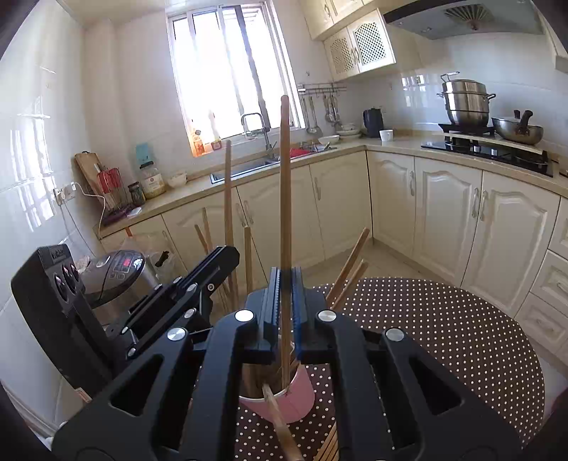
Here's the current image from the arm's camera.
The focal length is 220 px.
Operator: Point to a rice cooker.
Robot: (114, 270)
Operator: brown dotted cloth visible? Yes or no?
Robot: yes
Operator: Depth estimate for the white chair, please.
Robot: white chair not found
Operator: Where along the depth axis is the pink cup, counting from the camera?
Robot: 15.2 centimeters
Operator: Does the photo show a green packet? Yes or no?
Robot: no
